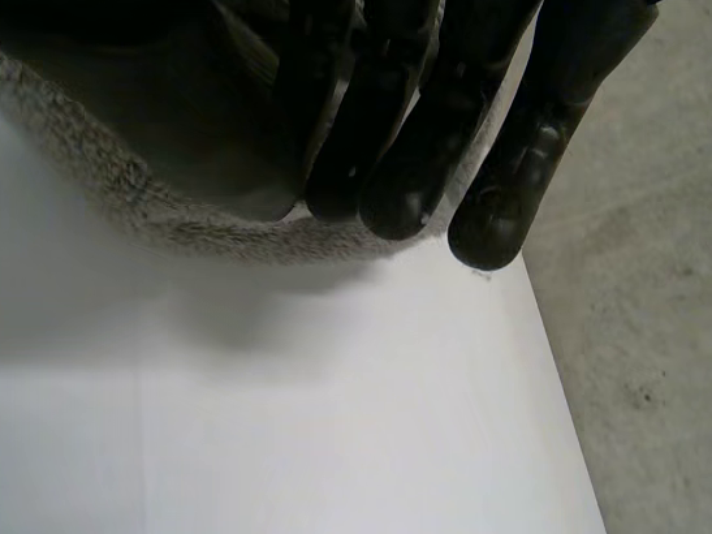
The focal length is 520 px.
<question>How much farther into the scene does point <527, 270> lie than point <531, 413>? No need to be exact.</question>
<answer>Something like 13 centimeters.</answer>
<question>Guess how far point <551, 288> is from the lens. No need to be exact.</question>
<answer>Estimated at 61 centimeters.</answer>
<question>Point <694, 524> to point <618, 438>, how far? No need to be exact.</question>
<answer>I'd say 9 centimeters.</answer>
<question>I'd like the distance from the camera to point <707, 214>. No need to be exact.</question>
<answer>It's roughly 54 centimeters from the lens.</answer>
<question>Estimate how far from the lens point <694, 524> is. No need to be exact.</question>
<answer>About 50 centimeters.</answer>
<question>What's the depth of point <618, 438> in this frame? No need to be exact.</question>
<answer>It's 54 centimeters away.</answer>
<question>How far off is point <703, 334> from whoever took this picture? No need to be exact.</question>
<answer>Looks like 52 centimeters.</answer>
<question>Find the distance between point <531, 413> and point <527, 270>. No need to be exact.</question>
<answer>It's about 19 centimeters.</answer>
